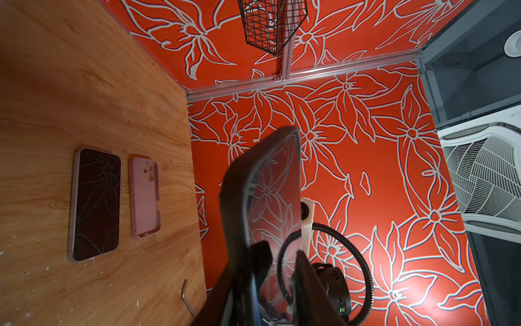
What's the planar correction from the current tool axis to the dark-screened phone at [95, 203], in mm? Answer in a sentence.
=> To line the gripper up with the dark-screened phone at [95, 203] in its own frame, it should move 252 millimetres left and 94 millimetres down.
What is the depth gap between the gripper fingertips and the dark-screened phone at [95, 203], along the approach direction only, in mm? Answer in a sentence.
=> For the fingertips to be even with the dark-screened phone at [95, 203], the arm must advance 158 millimetres.
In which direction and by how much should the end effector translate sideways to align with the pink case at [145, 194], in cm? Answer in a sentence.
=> To line the gripper up with the pink case at [145, 194], it needs to move 24.8 centimetres left.
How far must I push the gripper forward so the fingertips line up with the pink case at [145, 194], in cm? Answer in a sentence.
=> The along-axis distance from the fingertips to the pink case at [145, 194] works out to 25.3 centimetres.
